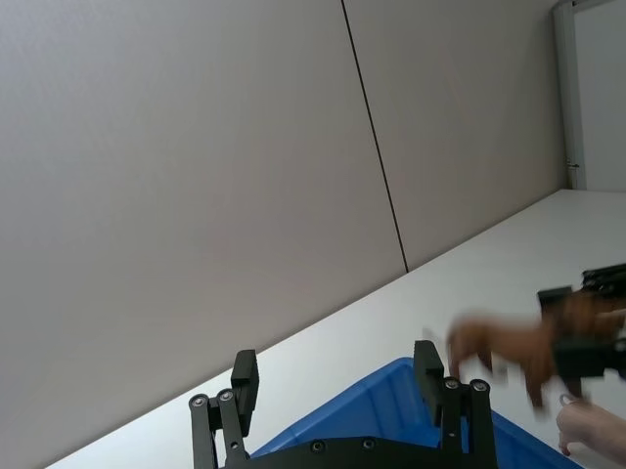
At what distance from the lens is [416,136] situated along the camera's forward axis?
2.002ft

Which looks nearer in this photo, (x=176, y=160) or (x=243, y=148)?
(x=176, y=160)

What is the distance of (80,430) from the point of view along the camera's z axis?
0.452 metres

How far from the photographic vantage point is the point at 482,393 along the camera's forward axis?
0.483 feet

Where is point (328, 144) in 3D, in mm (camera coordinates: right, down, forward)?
(19, -120, 548)

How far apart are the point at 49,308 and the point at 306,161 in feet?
1.162

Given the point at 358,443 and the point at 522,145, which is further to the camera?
the point at 522,145

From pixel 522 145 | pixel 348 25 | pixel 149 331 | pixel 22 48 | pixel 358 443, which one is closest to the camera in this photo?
pixel 358 443

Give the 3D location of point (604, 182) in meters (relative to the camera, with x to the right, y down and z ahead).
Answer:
(0.533, -0.085, 0.701)

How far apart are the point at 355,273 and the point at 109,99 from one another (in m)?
0.402

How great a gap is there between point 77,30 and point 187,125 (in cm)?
14.2

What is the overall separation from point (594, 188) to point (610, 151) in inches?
2.92

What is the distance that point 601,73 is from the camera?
2.126 ft

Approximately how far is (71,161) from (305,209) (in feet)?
0.943

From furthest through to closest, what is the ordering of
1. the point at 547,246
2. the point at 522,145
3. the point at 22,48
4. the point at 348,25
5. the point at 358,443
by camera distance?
the point at 522,145, the point at 547,246, the point at 348,25, the point at 22,48, the point at 358,443

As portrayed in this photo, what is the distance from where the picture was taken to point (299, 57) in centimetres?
51.1

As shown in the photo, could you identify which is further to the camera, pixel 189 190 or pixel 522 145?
pixel 522 145

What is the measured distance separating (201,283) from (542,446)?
0.391 metres

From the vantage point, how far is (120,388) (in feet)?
1.532

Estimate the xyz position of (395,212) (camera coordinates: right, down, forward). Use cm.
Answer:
(12.9, -2.6, 61.7)

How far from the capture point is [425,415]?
0.346m

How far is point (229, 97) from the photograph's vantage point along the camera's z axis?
47.9cm

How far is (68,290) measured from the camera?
42.7cm
